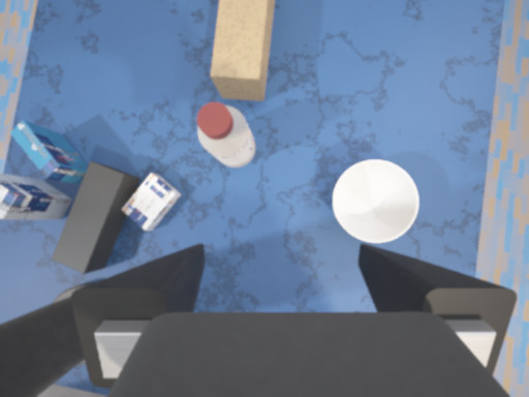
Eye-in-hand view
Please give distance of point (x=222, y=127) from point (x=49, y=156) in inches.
8.2
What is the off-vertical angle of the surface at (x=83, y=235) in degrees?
90
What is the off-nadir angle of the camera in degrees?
6
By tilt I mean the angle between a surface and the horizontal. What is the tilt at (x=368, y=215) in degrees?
0
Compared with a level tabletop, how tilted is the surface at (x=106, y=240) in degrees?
90
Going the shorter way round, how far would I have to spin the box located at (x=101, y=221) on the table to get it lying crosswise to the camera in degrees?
69
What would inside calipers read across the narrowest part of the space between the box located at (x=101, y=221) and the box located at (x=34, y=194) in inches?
1.2
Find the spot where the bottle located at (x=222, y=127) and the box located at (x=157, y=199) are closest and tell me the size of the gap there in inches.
2.5
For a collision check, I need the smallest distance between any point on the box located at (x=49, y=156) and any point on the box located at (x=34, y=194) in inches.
0.9
